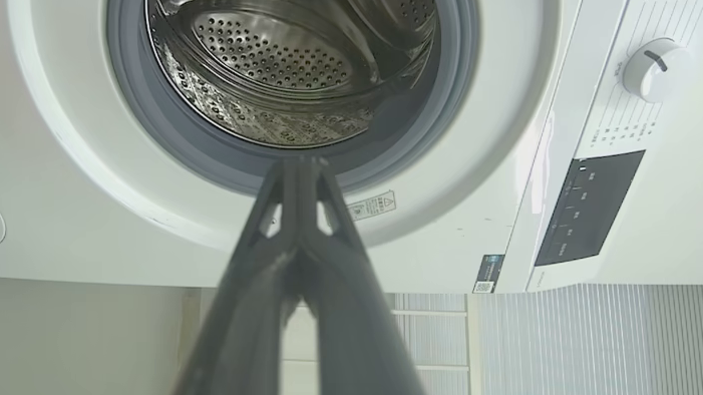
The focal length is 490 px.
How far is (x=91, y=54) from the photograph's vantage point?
1.448 feet

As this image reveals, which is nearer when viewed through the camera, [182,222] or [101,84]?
[101,84]

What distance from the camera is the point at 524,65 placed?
1.504 feet

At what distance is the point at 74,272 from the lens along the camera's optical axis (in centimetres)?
60.5

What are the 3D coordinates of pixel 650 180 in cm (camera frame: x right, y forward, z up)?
(33.1, 57.6, 1.9)

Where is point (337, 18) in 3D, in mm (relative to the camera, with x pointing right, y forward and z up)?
(-23, 796, 296)

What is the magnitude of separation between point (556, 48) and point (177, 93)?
0.375m

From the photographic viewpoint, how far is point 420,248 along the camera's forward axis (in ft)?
1.918

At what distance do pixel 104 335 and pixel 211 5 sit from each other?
31.57 inches

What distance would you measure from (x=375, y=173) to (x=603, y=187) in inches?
9.66

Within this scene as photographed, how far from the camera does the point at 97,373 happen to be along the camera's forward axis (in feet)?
3.642

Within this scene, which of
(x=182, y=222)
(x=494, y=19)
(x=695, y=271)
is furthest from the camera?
(x=695, y=271)

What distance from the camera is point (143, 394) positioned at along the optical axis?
4.527ft

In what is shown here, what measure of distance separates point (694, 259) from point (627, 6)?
16.64 inches

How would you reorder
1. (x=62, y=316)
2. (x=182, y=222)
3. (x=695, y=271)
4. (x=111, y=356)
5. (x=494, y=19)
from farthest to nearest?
(x=111, y=356)
(x=62, y=316)
(x=695, y=271)
(x=182, y=222)
(x=494, y=19)

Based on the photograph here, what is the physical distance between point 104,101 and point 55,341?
0.667 m

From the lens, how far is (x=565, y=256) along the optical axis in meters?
0.616

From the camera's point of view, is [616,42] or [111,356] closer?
[616,42]

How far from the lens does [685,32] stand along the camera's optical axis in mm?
445

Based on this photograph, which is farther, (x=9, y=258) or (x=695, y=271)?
(x=695, y=271)

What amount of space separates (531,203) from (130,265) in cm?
47.2

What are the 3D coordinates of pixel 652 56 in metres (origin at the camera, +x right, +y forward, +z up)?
(0.263, 0.441, 0.124)

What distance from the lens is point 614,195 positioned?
56.9 centimetres
